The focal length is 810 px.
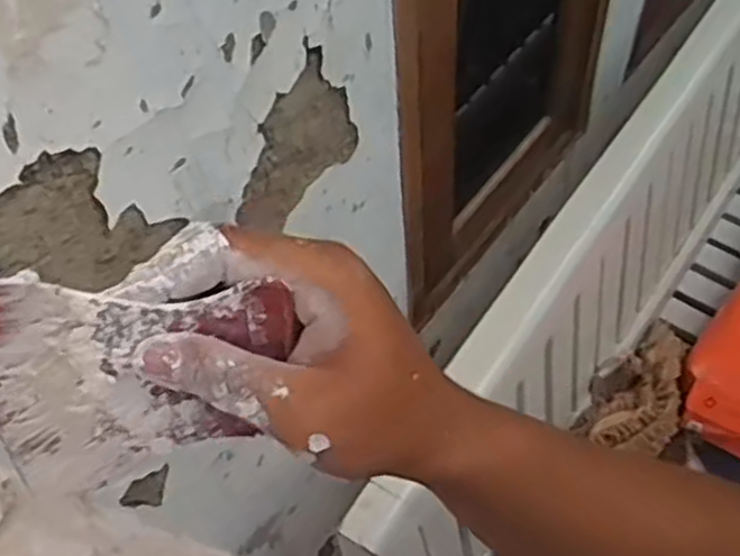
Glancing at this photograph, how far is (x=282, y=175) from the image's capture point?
666 millimetres

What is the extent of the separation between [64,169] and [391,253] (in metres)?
0.474

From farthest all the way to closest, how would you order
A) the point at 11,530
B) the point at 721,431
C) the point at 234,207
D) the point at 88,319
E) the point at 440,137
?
the point at 721,431
the point at 440,137
the point at 234,207
the point at 11,530
the point at 88,319

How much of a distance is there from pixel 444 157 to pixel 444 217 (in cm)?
12.1

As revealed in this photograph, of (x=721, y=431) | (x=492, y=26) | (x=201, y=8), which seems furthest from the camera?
(x=492, y=26)

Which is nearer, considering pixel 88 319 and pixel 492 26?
pixel 88 319

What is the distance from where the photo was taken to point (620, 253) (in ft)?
3.181

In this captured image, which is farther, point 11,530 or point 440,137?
point 440,137

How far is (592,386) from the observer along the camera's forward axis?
106.0 centimetres

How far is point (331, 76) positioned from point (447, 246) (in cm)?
46.6

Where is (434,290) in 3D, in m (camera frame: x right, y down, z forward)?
(0.087, 0.017, 1.098)

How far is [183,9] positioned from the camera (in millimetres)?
492

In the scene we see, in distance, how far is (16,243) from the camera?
0.472 metres

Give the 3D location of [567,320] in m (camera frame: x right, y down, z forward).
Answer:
(0.219, 0.047, 0.887)

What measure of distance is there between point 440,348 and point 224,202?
2.187ft

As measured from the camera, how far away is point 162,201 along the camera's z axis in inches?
21.75

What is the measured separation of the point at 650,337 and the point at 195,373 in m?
1.009

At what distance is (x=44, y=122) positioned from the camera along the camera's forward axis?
1.469ft

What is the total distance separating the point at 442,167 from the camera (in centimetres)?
93.6

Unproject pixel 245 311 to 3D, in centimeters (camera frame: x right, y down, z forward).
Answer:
(-4.3, 1.2, 27.8)

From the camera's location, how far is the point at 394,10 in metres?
0.687

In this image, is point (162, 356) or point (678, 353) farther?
point (678, 353)

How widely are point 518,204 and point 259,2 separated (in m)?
0.755
